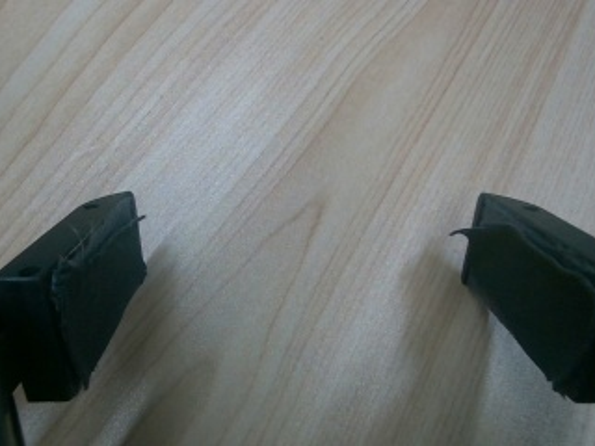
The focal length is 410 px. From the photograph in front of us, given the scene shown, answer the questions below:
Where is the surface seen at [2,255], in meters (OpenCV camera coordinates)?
(-0.076, 0.008, 0.099)

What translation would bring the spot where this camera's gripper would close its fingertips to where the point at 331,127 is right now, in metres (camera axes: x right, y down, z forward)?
(0.007, -0.031, 0.010)

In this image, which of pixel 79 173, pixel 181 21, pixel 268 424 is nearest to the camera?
pixel 268 424

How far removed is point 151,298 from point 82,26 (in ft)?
0.33

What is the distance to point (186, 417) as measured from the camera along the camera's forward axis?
0.288 ft

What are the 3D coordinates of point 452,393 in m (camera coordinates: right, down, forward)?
(0.036, 0.039, 0.095)

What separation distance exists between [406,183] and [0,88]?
0.421 ft

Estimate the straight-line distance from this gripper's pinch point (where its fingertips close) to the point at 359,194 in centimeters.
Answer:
1.7

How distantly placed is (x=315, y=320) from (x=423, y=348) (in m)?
0.03

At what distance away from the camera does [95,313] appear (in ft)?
0.23

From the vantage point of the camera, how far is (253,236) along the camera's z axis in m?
0.11

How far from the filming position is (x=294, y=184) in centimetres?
11.4

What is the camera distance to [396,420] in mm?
91

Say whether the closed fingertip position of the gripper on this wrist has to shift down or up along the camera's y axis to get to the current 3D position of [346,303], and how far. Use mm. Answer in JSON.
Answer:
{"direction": "down", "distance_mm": 18}

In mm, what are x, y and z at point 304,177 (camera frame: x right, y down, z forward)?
(2, -13, 115)

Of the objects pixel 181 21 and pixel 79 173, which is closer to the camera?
pixel 79 173

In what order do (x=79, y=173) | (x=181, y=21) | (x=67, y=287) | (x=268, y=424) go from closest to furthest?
(x=67, y=287) < (x=268, y=424) < (x=79, y=173) < (x=181, y=21)

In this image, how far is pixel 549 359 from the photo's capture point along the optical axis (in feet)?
0.24

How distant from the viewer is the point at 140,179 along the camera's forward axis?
11.1cm

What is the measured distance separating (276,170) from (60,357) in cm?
7.2

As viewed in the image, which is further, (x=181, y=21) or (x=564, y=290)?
(x=181, y=21)

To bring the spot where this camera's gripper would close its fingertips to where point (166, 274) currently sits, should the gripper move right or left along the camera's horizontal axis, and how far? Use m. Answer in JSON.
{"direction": "left", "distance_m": 0.036}

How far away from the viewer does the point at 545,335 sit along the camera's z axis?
0.07 metres

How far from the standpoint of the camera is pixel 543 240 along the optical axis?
74 mm

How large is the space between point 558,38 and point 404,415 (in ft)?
0.45

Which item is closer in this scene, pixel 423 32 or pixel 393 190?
pixel 393 190

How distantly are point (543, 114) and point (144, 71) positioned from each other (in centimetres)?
12.7
